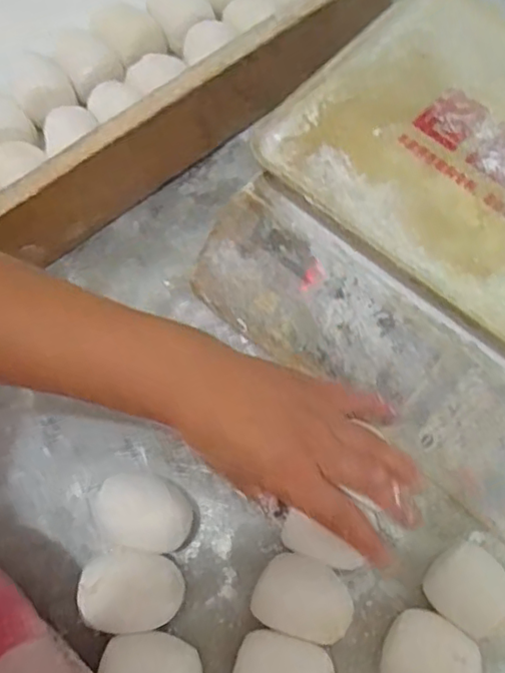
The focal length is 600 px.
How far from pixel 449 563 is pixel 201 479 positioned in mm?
185

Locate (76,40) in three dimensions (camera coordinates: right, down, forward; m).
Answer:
(-0.147, -0.248, 0.571)

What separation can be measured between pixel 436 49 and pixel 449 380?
0.845 ft

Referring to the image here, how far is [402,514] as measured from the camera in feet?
1.124

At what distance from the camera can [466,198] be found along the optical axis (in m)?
0.419

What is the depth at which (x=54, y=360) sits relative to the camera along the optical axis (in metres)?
0.331

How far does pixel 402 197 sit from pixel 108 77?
0.929 ft

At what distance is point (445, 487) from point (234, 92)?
35.8 centimetres

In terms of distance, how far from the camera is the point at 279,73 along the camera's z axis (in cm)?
54.0

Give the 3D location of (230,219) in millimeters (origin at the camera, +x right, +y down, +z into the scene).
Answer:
(-13, -83, 468)

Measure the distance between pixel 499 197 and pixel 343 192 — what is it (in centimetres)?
10.8

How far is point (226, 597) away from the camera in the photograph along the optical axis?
15.82 inches

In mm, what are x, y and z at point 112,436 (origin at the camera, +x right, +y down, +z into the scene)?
(-103, 79, 460)

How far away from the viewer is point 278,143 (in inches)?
17.63

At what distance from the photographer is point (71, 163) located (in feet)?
1.563

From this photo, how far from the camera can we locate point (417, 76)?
46.9 centimetres

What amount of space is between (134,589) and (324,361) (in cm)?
20.5

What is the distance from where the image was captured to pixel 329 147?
442 millimetres
